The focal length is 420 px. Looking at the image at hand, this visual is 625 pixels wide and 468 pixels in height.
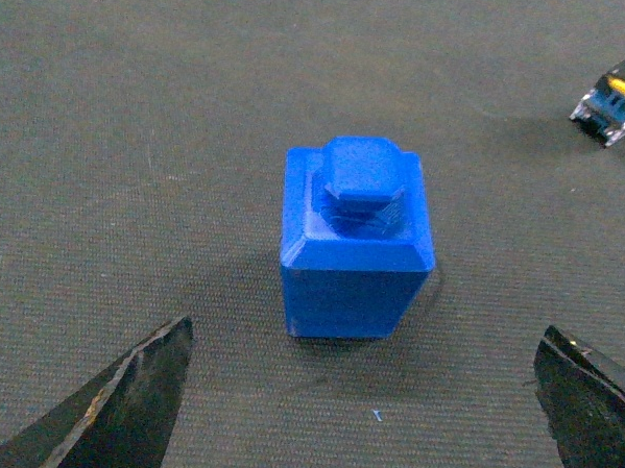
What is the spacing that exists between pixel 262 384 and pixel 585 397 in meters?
0.12

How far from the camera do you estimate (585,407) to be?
0.08 meters

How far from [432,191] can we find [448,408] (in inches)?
4.47

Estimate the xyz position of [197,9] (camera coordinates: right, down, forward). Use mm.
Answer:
(-84, -164, 316)

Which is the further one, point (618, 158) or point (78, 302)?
point (618, 158)

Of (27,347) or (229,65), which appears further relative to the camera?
(229,65)

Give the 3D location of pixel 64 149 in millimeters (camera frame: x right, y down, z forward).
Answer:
(-135, -46, 236)

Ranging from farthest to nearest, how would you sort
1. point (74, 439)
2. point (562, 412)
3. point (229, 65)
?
point (229, 65), point (562, 412), point (74, 439)

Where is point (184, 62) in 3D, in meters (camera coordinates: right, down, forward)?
(-0.084, -0.113, 0.282)

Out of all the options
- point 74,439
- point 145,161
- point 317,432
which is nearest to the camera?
point 74,439

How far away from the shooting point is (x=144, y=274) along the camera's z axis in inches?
7.78

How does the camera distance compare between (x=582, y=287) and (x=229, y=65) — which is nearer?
(x=582, y=287)

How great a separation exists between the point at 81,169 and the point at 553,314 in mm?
249

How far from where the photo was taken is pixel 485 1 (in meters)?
0.34

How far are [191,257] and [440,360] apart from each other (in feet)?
0.41

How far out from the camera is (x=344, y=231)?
4.80 inches

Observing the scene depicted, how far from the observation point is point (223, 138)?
0.24 meters

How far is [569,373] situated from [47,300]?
0.654ft

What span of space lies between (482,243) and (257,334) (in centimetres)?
12.1

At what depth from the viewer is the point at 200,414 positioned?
166 mm

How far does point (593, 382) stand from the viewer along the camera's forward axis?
0.08 metres

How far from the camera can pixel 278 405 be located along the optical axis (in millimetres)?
168

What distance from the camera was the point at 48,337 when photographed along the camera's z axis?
180 millimetres
